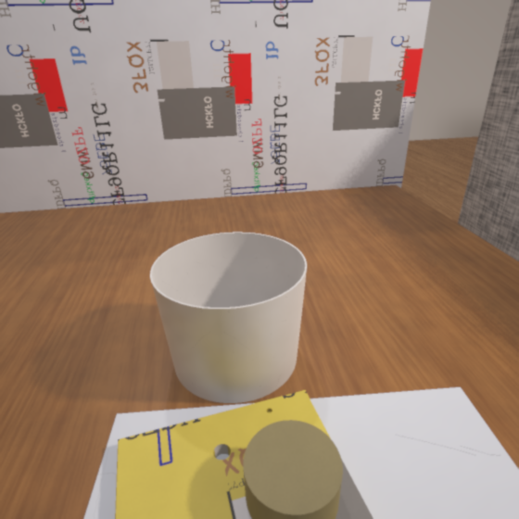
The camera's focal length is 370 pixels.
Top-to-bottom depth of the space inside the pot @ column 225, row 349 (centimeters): 7.9
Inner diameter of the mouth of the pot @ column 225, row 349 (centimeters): 10.9
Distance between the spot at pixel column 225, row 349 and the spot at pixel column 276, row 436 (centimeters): 6.1
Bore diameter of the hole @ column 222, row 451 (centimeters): 1.0
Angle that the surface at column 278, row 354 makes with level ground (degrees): 86
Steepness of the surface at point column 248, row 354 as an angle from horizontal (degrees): 86
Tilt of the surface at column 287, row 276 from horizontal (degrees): 86
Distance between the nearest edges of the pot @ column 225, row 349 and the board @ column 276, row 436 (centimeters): 1.0
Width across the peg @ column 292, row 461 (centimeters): 5.0
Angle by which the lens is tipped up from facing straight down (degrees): 62
